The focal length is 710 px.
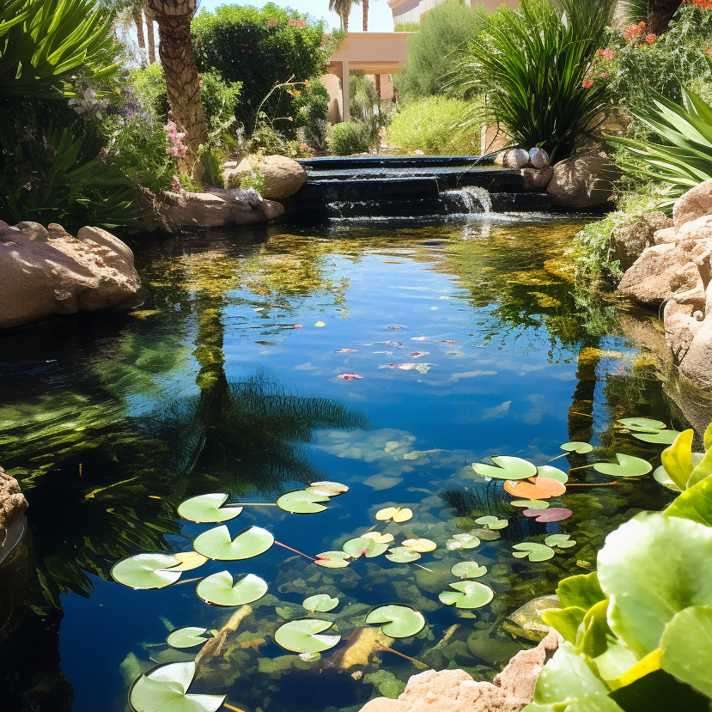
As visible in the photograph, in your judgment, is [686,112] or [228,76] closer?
[686,112]

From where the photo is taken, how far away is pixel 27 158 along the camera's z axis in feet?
22.7

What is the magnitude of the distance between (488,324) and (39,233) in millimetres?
3564

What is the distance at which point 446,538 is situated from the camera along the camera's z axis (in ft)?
7.74

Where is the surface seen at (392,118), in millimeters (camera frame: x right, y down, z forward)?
(1157, -7423, 21988)

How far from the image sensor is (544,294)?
19.4 ft

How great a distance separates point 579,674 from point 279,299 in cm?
548

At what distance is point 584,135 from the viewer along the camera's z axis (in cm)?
1252

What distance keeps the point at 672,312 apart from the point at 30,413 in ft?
12.4

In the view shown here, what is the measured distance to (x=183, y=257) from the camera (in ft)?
26.3

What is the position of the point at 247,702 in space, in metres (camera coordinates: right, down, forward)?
(-0.25, 0.81, 1.70)

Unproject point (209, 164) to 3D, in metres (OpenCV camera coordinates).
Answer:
(-2.26, -2.96, 10.94)

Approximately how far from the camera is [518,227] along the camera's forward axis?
9.86 meters

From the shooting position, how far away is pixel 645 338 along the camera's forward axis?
4.65 meters

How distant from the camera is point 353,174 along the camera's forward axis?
13.1 meters

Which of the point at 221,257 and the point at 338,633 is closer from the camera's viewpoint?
the point at 338,633

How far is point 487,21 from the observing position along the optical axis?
12.1 meters

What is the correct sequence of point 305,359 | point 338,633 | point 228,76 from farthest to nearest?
point 228,76, point 305,359, point 338,633

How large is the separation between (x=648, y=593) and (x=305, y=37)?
889 inches

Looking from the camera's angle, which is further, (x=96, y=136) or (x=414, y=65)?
(x=414, y=65)

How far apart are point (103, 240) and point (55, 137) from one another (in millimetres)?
1846

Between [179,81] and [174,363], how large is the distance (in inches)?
295

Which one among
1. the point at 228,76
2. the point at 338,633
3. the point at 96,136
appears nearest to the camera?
the point at 338,633
